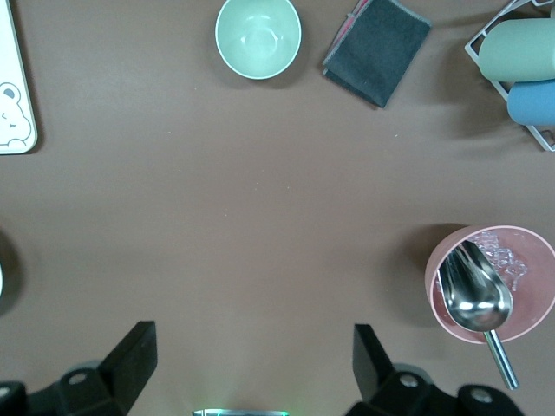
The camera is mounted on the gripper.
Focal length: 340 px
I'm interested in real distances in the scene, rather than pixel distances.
[INFO] spatial distance point (160, 226) to point (30, 37): 35.2 centimetres.
[INFO] spatial distance point (484, 196) to point (371, 228): 19.6 centimetres.
[INFO] spatial distance point (392, 96) to point (285, 107): 17.0 centimetres.
[INFO] point (392, 96) camera distance: 53.0 centimetres.
[INFO] distance camera to point (371, 228): 57.9 centimetres.
[INFO] point (355, 146) range from camera: 54.8 centimetres.
[INFO] depth of point (484, 196): 56.3 centimetres.
[INFO] range to point (160, 226): 58.3 centimetres.
